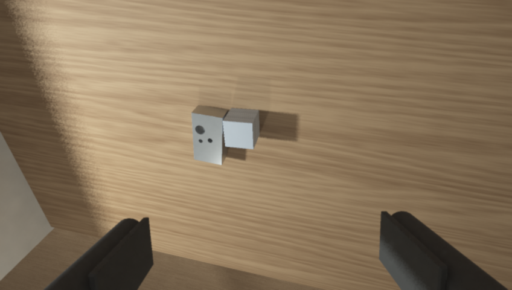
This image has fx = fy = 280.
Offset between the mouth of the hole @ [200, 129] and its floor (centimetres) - 0.9 centimetres
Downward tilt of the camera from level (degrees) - 55°
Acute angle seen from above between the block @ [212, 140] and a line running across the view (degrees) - 85°
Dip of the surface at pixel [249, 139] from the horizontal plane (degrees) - 0°
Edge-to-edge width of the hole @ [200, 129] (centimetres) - 1.8 centimetres
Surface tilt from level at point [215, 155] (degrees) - 0°
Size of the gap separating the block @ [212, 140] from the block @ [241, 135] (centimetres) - 0.7 centimetres
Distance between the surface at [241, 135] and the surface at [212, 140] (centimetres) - 6.6 centimetres
